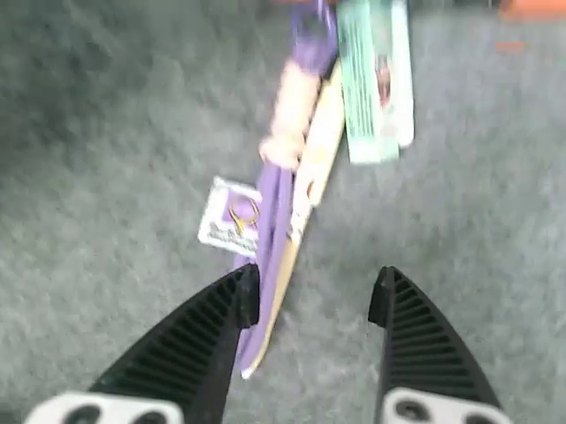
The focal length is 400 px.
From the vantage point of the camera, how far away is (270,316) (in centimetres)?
18.5

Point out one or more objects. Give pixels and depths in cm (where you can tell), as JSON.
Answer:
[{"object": "purple strap", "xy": [270, 221], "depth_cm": 17.4}, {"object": "green packet", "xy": [376, 79], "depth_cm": 15.3}, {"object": "small tag", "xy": [228, 217], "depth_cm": 17.8}, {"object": "pink cord", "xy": [292, 105]}]

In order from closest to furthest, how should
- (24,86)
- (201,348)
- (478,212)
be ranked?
(201,348)
(24,86)
(478,212)

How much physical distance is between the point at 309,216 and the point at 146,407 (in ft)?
0.400

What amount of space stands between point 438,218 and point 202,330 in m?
0.131

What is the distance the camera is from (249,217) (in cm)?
17.8

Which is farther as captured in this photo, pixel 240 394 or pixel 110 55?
pixel 240 394

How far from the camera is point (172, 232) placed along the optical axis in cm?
17.8

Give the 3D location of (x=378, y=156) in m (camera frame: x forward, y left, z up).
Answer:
(0.164, -0.036, 0.023)

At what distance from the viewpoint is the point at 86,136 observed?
0.167 meters

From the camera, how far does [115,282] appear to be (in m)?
0.179

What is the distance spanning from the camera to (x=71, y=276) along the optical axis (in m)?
0.177

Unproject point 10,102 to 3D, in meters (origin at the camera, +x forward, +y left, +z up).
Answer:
(0.162, 0.115, 0.045)

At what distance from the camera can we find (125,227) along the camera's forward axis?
175 millimetres

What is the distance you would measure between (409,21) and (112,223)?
15.6cm

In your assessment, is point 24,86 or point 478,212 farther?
point 478,212

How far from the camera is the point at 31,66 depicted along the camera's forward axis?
160mm

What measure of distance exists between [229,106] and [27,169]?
0.290 feet
